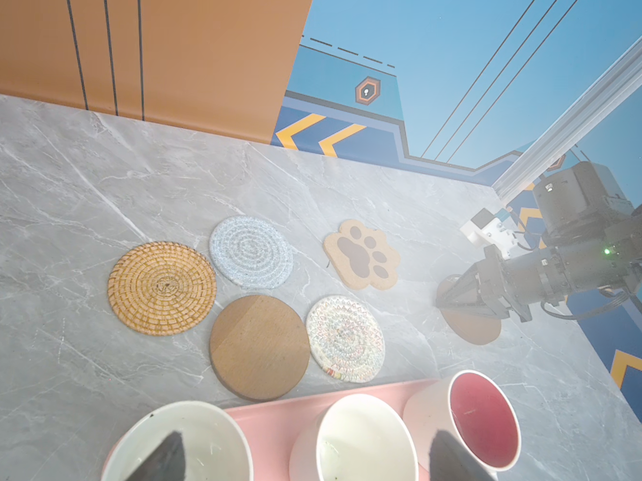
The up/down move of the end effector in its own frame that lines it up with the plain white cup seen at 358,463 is 0.192 m down.
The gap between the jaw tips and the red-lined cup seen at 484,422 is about 0.335 m.
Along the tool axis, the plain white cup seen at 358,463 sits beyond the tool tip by 0.125 m.
